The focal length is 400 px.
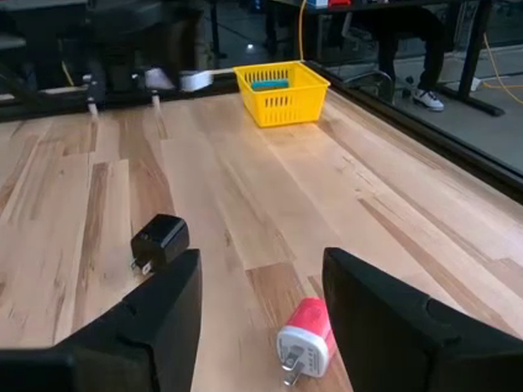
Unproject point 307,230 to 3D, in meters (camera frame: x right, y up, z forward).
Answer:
(0.041, -0.032, 0.371)

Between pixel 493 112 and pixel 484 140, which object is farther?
pixel 493 112

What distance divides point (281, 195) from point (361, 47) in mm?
3459

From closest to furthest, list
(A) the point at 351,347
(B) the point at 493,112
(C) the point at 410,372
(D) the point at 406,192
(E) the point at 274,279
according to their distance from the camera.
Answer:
(C) the point at 410,372
(A) the point at 351,347
(E) the point at 274,279
(D) the point at 406,192
(B) the point at 493,112

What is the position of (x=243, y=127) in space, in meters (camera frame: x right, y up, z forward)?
(-0.030, 0.107, 0.617)

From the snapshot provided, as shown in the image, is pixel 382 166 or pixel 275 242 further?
pixel 382 166

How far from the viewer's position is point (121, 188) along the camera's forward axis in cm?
45.0

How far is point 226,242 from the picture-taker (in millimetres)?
357

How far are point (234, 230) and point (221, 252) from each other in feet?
0.115

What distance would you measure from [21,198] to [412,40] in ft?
13.353

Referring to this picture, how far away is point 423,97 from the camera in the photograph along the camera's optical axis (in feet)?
11.427

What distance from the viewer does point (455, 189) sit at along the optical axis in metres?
0.427

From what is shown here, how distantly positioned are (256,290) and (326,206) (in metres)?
0.137

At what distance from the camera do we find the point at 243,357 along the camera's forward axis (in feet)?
0.829

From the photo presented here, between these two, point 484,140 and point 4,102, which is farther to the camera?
point 484,140

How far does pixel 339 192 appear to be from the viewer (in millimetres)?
431

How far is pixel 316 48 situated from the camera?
10.409 feet

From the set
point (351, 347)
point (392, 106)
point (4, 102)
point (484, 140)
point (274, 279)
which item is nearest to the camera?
point (351, 347)

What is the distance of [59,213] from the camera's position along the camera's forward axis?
40.7cm

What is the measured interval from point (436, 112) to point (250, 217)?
3620 mm

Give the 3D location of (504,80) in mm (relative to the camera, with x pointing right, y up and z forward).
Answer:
(2421, 1150, 4165)

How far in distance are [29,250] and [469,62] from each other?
4.082 meters

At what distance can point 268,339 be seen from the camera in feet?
0.867
